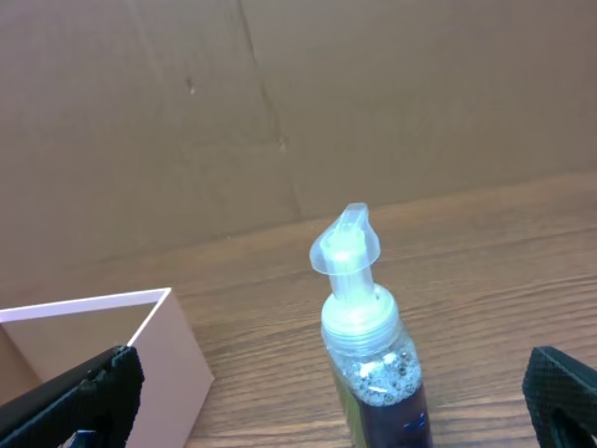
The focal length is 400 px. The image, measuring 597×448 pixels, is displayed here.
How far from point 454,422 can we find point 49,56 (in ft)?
2.14

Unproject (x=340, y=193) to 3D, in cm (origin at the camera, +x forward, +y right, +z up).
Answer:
(61.9, 6.6, 4.7)

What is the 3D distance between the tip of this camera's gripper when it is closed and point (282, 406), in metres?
0.26

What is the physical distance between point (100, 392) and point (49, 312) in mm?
346

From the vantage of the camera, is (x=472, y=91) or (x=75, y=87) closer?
(x=472, y=91)

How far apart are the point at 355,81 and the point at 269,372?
38.6 cm

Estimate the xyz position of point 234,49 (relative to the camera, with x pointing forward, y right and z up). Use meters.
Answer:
(0.541, -0.084, 0.233)

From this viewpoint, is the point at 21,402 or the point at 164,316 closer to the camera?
the point at 21,402

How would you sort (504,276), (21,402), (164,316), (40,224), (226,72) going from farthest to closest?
(40,224) → (226,72) → (504,276) → (164,316) → (21,402)

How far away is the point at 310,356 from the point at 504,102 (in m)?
0.43

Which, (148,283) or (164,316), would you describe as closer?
(164,316)

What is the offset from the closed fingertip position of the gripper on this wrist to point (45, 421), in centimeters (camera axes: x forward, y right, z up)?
(-2.5, -4.8, 0.2)

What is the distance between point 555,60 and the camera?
50.1 centimetres

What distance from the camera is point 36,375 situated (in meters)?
0.41

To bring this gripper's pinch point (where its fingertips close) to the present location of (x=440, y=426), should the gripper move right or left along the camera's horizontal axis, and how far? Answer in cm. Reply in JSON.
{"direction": "right", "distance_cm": 9.2}

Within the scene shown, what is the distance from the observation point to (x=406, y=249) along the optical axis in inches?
19.23

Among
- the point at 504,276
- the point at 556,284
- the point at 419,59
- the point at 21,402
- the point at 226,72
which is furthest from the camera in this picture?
the point at 226,72

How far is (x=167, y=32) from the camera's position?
54.1cm

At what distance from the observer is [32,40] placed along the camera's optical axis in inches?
22.22

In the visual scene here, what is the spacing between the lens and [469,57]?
512mm

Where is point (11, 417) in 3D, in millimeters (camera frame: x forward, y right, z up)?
(65, -44, -30)

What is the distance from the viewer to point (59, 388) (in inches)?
2.93

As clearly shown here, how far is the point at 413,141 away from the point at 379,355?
1.426ft

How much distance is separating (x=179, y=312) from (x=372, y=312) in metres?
0.19

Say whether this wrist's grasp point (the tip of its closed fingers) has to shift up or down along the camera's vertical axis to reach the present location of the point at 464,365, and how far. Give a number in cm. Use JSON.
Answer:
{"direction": "down", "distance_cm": 7.8}

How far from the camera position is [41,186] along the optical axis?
66.5cm

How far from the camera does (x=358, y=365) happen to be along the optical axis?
0.20 metres
